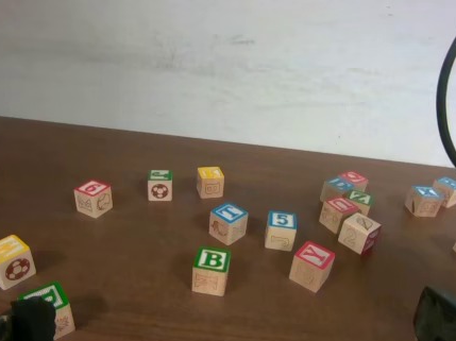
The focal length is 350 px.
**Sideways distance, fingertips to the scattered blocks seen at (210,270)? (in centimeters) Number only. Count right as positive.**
-1.2

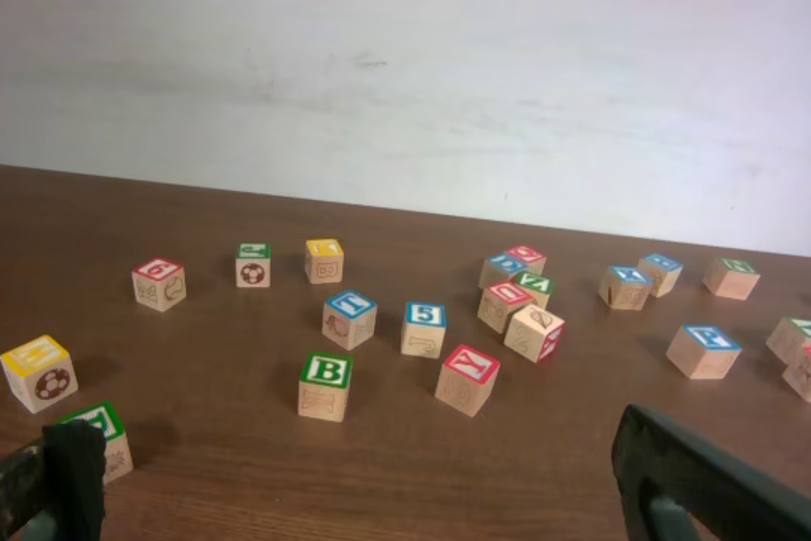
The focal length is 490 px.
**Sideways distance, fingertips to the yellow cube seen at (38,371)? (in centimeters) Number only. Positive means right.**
-18.7

